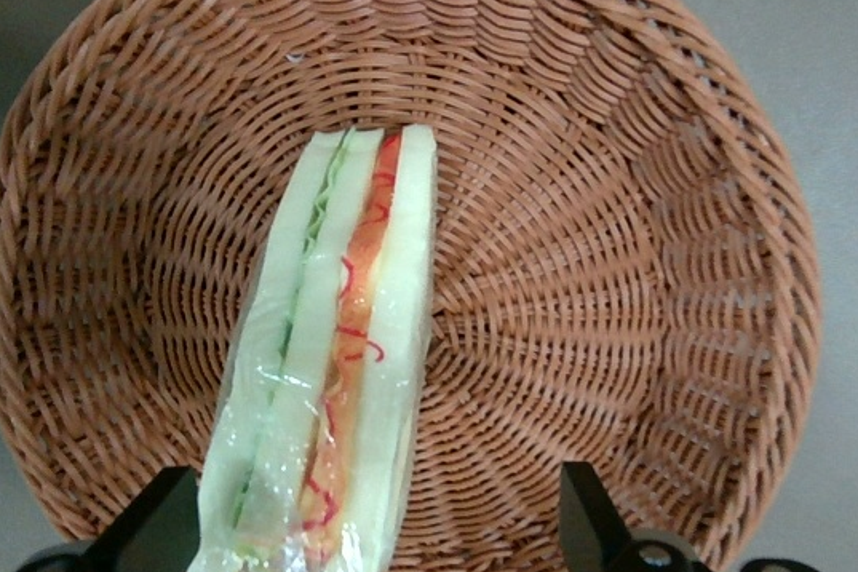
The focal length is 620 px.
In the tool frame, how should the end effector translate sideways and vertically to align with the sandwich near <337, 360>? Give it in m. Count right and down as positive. [-0.022, -0.027]
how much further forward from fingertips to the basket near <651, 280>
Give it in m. 0.088
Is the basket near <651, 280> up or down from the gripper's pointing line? up
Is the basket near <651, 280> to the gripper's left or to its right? right
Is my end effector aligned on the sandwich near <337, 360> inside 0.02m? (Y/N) N
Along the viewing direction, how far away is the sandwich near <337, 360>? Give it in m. 0.170
